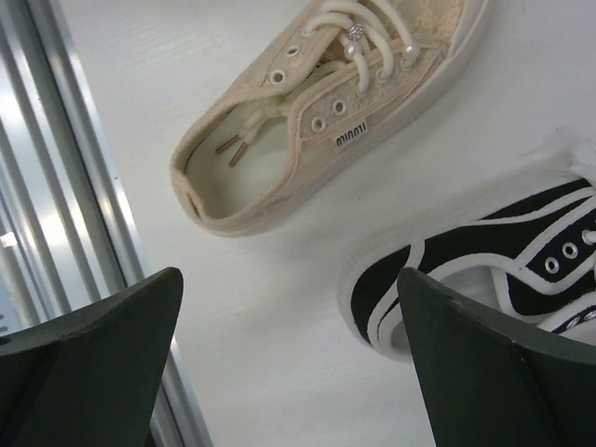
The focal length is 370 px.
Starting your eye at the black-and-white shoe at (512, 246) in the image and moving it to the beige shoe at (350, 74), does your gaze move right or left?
left
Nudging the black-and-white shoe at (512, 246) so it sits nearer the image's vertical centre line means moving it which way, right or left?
left
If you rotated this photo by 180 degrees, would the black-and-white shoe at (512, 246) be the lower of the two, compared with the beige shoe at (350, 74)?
no
